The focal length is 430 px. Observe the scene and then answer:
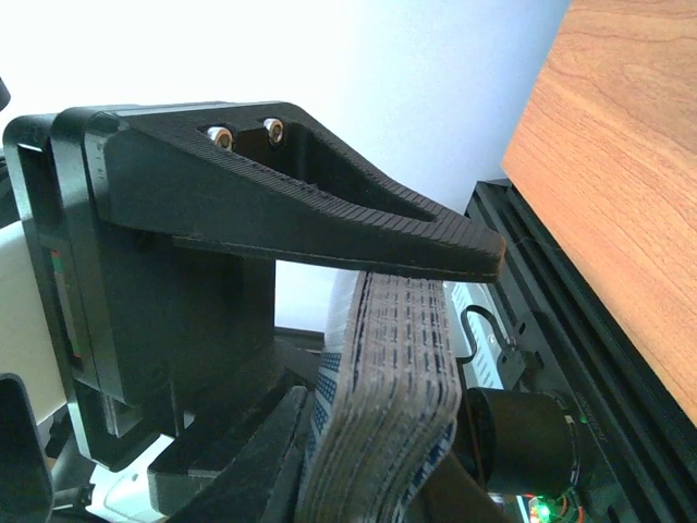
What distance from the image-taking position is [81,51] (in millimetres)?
421

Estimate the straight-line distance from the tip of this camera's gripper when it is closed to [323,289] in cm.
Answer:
50.5

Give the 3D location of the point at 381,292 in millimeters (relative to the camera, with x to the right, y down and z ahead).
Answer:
(6, 6, 76)

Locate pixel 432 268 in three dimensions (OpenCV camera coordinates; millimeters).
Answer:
(16, 1, 82)

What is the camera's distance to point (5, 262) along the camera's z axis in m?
0.09

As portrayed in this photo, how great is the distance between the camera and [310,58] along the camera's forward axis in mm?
423

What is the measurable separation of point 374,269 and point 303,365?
8.1cm

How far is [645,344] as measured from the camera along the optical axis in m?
0.22

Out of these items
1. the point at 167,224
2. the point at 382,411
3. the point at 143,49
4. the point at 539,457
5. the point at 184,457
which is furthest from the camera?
the point at 143,49

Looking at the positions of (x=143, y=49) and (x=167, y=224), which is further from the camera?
(x=143, y=49)

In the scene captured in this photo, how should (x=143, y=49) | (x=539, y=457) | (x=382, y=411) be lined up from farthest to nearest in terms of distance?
1. (x=143, y=49)
2. (x=539, y=457)
3. (x=382, y=411)

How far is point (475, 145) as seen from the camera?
474 mm

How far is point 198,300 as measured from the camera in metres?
0.12

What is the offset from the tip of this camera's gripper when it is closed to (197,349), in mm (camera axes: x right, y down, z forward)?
(-45, -8, 27)

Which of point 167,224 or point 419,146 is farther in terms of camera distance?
point 419,146

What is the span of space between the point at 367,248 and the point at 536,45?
1.421 ft

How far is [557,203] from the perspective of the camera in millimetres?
322

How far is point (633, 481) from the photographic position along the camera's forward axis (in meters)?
0.22

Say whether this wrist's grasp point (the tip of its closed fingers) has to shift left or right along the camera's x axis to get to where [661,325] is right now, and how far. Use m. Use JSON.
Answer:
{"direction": "right", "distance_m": 0.159}

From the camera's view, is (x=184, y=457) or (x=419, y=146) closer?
(x=184, y=457)

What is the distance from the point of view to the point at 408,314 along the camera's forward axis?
0.232ft

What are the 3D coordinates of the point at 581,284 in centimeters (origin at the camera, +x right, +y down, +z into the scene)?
(16.7, 1.7, 30.6)

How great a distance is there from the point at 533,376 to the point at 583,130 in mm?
182

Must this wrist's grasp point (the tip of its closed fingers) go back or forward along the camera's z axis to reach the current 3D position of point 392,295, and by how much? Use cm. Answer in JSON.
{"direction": "back", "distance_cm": 2.0}

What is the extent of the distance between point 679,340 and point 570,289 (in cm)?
11.7

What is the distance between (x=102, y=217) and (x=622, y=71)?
1.037ft

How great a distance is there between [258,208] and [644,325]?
234 mm
